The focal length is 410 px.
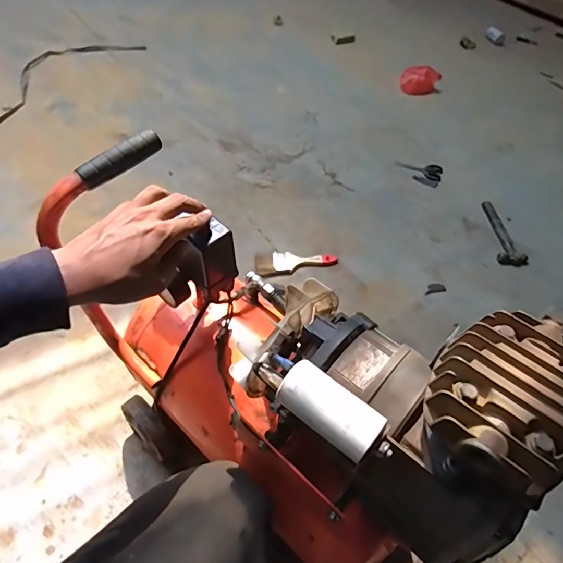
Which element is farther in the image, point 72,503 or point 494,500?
point 72,503

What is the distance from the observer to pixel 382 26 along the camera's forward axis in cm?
219.4

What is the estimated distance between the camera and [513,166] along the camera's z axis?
148.5 cm

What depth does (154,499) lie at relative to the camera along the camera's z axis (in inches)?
17.82

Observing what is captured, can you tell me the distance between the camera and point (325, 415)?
12.47 inches

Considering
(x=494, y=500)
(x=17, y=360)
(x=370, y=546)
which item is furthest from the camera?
(x=17, y=360)

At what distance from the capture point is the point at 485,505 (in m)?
0.317

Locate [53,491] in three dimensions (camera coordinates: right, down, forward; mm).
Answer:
(-376, 346, 683)

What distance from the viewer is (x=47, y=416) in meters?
0.770

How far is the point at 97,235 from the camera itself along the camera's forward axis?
0.356 m

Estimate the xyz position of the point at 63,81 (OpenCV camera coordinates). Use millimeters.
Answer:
(-829, -760, 1574)

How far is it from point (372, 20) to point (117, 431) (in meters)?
2.393

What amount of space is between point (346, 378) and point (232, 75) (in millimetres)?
1635

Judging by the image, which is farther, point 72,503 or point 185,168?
point 185,168

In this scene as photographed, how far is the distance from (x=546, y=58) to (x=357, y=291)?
1967mm

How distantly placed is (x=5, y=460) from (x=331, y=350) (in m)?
0.659

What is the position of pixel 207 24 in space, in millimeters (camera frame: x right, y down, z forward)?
(-355, -1237, 1996)

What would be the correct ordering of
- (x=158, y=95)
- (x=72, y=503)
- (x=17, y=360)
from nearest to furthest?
(x=72, y=503) → (x=17, y=360) → (x=158, y=95)

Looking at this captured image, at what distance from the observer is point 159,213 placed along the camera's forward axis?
0.384m

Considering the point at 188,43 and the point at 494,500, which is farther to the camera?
the point at 188,43

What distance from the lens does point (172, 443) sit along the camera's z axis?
2.245 feet

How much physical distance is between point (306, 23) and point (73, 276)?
2253mm

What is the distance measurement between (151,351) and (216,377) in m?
0.114
